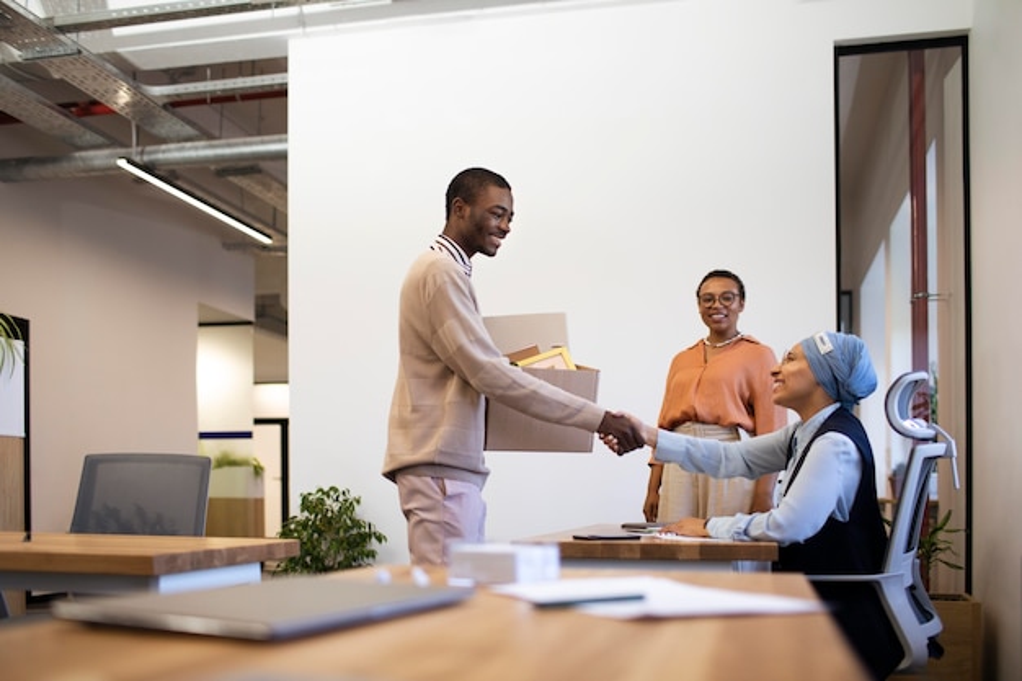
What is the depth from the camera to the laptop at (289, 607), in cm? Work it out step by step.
Edge pixels: (100, 623), (470, 588)
True size across the view: about 31.0 cm
Size in the image = sqrt((470 - 100)^2 + (623 - 588)^2) = 372 px
Focal length: about 1160 px
Distance = focal length * true size / size in the image = 1160 * 31.0 / 372 = 96.7 cm
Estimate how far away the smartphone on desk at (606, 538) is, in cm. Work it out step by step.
Edge pixels: (572, 537), (640, 537)
True size across the view: about 15.8 cm
Size in the image = 640 - 572 = 68 px
Distance = focal length * true size / size in the image = 1160 * 15.8 / 68 = 269.5 cm
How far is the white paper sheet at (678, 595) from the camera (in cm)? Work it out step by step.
Edge pixels: (519, 599), (812, 599)
True size across the view: about 28.3 cm
Size in the image = 812 - 519 = 293 px
Distance = focal length * true size / size in the image = 1160 * 28.3 / 293 = 112.0 cm
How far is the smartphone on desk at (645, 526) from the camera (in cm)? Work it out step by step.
Edge pixels: (620, 526), (664, 525)
True size across the view: about 11.9 cm
Size in the image = sqrt((664 - 620)^2 + (526 - 525)^2) = 44 px
Distance = focal length * true size / size in the image = 1160 * 11.9 / 44 = 313.7 cm
